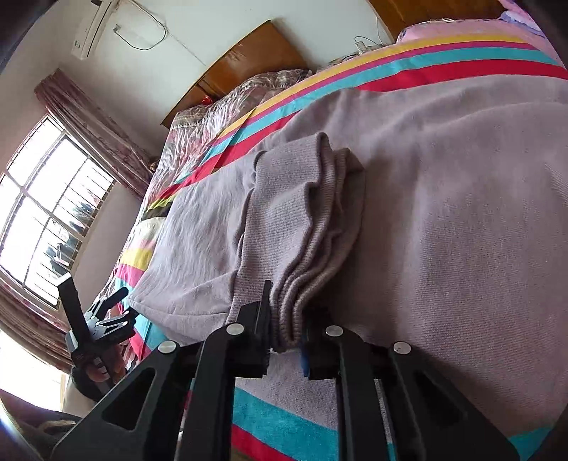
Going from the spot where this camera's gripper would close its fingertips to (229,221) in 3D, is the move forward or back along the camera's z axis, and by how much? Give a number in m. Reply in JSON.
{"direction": "forward", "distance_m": 0.061}

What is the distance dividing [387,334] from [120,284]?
24.20 inches

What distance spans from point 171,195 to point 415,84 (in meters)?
0.56

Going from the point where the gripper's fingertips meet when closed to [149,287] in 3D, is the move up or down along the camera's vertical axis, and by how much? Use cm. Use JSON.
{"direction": "down", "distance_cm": 3.0}

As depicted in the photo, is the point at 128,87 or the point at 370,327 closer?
the point at 370,327

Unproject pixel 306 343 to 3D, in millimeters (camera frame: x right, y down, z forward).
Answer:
(8, 40, 74)

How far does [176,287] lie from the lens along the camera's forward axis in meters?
0.20

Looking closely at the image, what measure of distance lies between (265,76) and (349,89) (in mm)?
1373

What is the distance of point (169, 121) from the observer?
1.79 meters

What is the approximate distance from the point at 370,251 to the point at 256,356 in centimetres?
8.0

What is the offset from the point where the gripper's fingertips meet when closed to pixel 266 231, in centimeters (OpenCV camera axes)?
(-1.3, -3.9, 0.4)

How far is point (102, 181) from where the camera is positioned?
1.77m

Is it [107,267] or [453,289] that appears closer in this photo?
[453,289]

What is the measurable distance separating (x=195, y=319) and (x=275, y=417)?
9.4cm

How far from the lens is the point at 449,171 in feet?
0.32

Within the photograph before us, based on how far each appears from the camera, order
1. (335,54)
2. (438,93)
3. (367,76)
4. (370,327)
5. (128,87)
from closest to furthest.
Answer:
1. (370,327)
2. (438,93)
3. (367,76)
4. (335,54)
5. (128,87)

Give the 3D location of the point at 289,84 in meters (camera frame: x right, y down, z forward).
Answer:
(0.025, -0.928, 1.111)

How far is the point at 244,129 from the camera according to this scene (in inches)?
16.95

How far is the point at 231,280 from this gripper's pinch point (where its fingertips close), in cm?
4.3

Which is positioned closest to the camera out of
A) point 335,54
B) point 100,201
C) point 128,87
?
point 335,54

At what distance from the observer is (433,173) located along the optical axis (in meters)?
0.10

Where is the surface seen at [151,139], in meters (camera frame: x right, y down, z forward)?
(-1.624, -1.156, 2.098)

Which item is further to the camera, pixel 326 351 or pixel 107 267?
pixel 107 267

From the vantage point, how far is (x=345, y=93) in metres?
0.20

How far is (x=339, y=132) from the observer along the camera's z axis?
7.14 inches

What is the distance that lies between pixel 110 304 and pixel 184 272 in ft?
0.75

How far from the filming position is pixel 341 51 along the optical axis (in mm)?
1043
